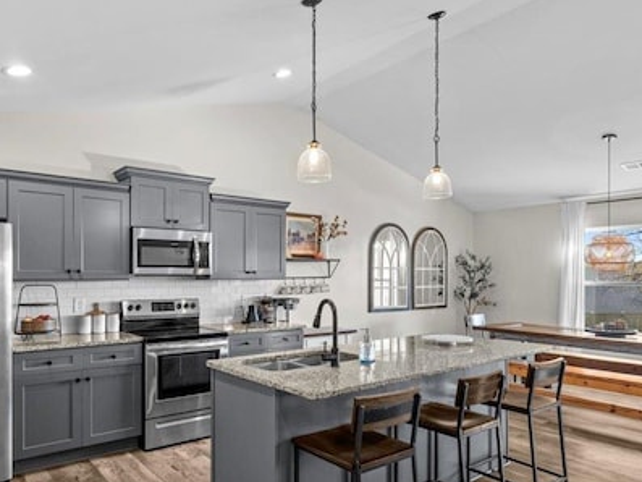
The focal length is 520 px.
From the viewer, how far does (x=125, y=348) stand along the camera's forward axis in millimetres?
3998

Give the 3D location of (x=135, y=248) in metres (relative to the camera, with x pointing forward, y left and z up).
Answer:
(4.47, 1.66, -0.07)

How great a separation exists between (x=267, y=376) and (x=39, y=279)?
96.9 inches

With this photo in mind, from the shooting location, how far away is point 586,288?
285 inches

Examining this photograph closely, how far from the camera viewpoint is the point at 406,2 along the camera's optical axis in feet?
11.2

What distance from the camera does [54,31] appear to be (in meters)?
2.66

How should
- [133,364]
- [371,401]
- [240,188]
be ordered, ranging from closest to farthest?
[371,401] < [133,364] < [240,188]

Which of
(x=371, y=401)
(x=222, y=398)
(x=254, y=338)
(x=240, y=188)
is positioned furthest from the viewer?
(x=240, y=188)

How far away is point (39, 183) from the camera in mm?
4001

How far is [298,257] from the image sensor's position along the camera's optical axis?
610cm

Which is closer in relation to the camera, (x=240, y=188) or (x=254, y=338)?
(x=254, y=338)

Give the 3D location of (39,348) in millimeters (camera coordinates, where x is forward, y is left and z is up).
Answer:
(3539, 2034, -777)

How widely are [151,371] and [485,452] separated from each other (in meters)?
2.65

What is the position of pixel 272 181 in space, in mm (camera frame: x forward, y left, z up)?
(6015, 578, 673)

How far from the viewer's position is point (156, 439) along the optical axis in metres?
4.07

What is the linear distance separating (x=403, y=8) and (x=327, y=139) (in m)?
3.20

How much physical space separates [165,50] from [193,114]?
208 centimetres

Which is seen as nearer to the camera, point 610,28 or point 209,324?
point 610,28

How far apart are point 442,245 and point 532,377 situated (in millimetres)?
4912

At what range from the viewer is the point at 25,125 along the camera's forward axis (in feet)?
14.0

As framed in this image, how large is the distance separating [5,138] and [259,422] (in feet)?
10.9

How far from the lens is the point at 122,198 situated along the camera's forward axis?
4.44 m

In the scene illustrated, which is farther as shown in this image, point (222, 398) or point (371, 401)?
point (222, 398)
